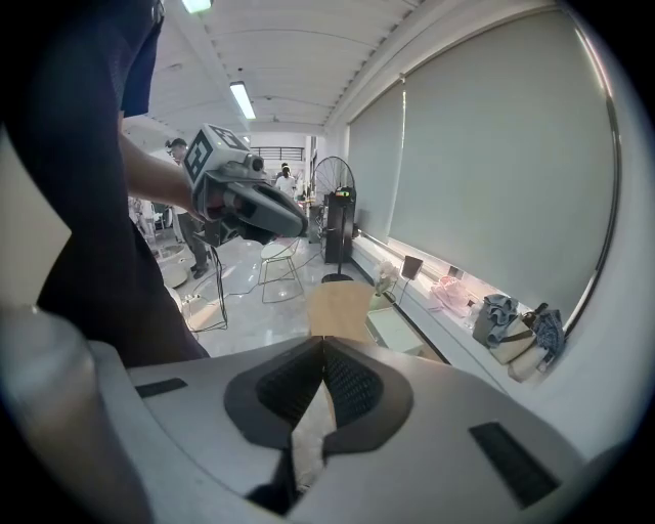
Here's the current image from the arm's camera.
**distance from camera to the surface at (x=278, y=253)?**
Looks like 1.44 meters.

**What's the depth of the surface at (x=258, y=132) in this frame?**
That's 2.81 meters.

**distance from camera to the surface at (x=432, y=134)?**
0.98 meters, roughly.

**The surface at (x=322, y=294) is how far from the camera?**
It's about 0.96 meters away.

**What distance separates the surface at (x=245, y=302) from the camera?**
Close to 1.46 meters.

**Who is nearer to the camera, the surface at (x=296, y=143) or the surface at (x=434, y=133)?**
That would be the surface at (x=434, y=133).

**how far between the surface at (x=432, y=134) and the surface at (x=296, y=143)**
About 4.67 meters, straight-line.

